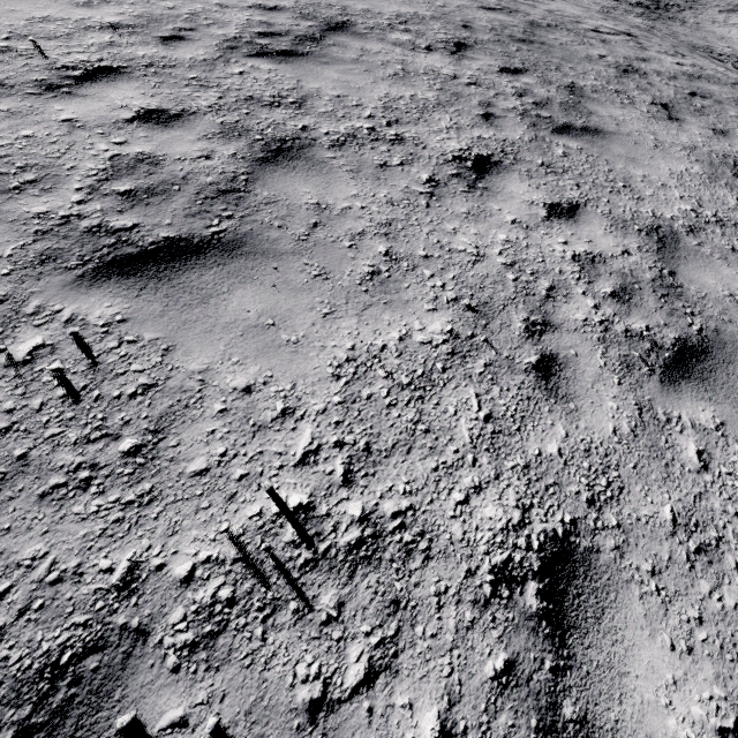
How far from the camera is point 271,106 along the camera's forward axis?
4.00 m

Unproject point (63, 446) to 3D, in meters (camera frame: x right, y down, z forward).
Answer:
(-1.49, 0.38, 1.81)

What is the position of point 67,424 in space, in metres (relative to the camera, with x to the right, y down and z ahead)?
(-1.52, 0.28, 1.86)

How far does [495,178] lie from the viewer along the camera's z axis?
13.3ft

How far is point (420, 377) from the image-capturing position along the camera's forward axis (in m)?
2.40

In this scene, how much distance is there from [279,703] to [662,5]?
8735 centimetres

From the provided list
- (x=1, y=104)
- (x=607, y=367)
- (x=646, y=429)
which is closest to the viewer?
(x=646, y=429)

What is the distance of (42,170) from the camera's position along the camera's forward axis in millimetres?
2807

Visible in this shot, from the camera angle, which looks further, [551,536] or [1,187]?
[1,187]

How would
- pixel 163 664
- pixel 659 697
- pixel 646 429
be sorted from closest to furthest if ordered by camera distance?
1. pixel 163 664
2. pixel 659 697
3. pixel 646 429

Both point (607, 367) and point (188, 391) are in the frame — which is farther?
point (607, 367)

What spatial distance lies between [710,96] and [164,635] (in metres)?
13.2

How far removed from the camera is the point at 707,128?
22.1 ft

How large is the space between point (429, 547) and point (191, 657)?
1.10 metres

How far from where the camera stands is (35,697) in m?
1.34

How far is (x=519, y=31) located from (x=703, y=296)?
8.01 metres

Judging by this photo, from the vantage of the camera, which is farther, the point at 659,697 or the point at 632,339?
the point at 632,339

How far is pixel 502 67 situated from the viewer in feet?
20.7

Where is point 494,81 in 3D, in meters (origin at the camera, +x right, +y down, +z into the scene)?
(1.96, -4.51, 5.79)

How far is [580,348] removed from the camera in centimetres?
280

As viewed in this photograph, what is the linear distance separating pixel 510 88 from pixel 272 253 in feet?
17.9

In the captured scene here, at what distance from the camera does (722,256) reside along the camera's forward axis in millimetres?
4074

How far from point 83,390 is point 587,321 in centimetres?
350
